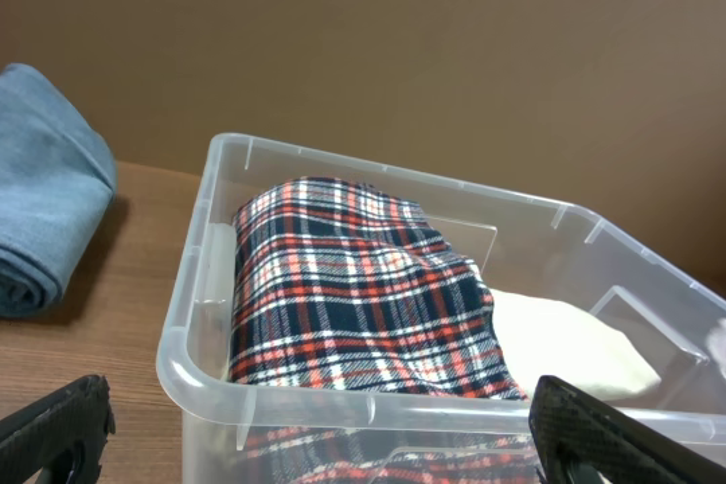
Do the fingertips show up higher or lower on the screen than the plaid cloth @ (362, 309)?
Lower.
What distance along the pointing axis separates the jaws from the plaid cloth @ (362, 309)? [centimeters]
14.5 centimeters.
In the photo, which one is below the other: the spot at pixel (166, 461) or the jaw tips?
The spot at pixel (166, 461).
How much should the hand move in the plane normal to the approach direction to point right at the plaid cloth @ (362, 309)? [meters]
Right 0.023 meters, down 0.077 meters.
